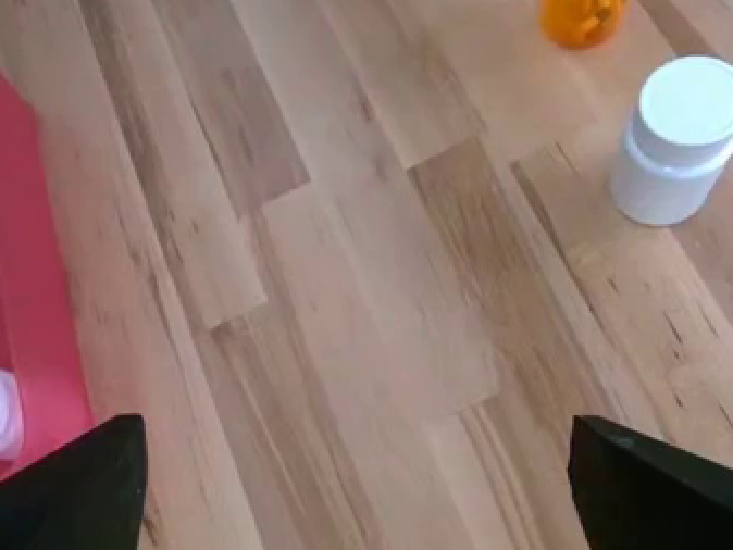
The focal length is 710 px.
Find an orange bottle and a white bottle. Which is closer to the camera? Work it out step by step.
Orange bottle: at (586, 7), depth ≈ 31.0 cm
White bottle: at (692, 101), depth ≈ 24.5 cm
Compare the depths: 24.5 < 31.0
Closer to the camera: white bottle
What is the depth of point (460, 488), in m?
0.30
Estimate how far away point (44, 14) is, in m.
0.45
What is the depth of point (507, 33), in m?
0.35
